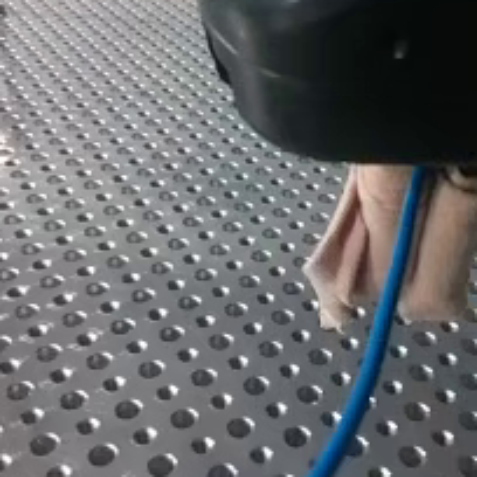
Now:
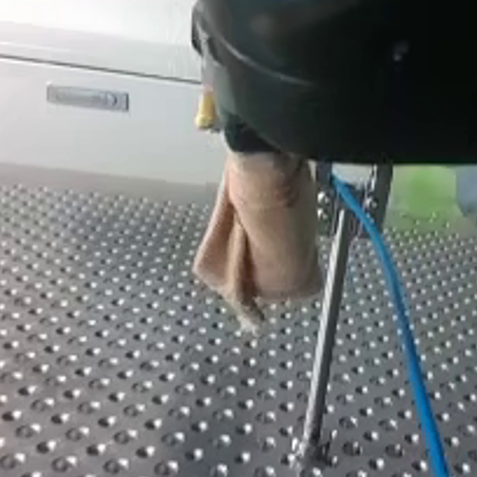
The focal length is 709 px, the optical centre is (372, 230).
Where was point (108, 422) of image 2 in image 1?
[196, 190]
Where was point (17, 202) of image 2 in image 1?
[161, 11]
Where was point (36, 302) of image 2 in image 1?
[158, 95]
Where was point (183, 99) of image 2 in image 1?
out of view
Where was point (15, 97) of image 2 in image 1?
out of view
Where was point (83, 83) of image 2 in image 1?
out of view
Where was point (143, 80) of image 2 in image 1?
out of view
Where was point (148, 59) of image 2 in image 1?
out of view
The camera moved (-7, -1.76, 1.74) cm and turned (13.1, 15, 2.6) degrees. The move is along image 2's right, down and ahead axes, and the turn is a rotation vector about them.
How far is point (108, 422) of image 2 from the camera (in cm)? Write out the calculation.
Same point in image 1: (196, 190)
Lens distortion: small
Corrected for the turn = (196, 190) rotated by (-13.1, -15, -2.6) degrees = (-23, 373)
Parallax in x = -23 − 108 = -131 px
Pixels from centre = -23 − 372 = -395 px
Depth = (focal length × move right − pixels from centre × move ahead) / parallax = (709 × (-7) − (-395) × 1.74) / (-131) = (-4963 − (-687.3)) / (-131) = -4275.7 / (-131) = 32.6 cm
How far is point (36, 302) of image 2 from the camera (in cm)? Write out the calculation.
Same point in image 1: (158, 95)
Lens distortion: small
Corrected for the turn = (158, 95) rotated by (-13.1, -15, -2.6) degrees = (-65, 269)
Parallax in x = -65 − 36 = -101 px
Pixels from centre = -65 − 372 = -437 px
Depth = (focal length × move right − pixels from centre × move ahead) / parallax = (709 × (-7) − (-437) × 1.74) / (-101) = (-4963 − (-760.38)) / (-101) = -4202.62 / (-101) = 41.6 cm
